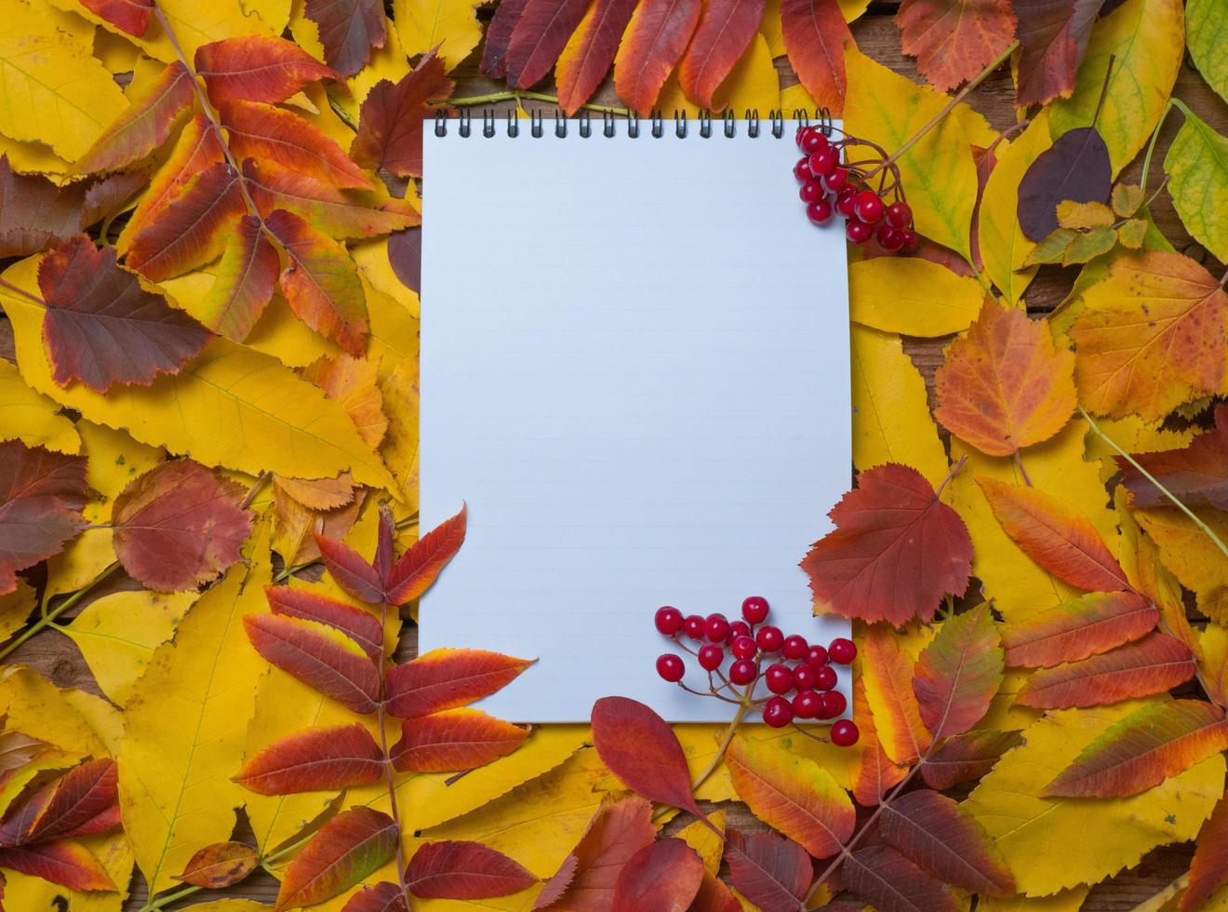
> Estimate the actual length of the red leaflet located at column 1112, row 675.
62 mm
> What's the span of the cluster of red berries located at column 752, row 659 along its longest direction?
71 mm
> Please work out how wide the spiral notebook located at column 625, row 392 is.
150 mm
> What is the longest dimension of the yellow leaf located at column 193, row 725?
129 mm
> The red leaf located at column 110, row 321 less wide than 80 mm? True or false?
True
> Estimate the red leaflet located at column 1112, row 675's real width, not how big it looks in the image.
17 mm
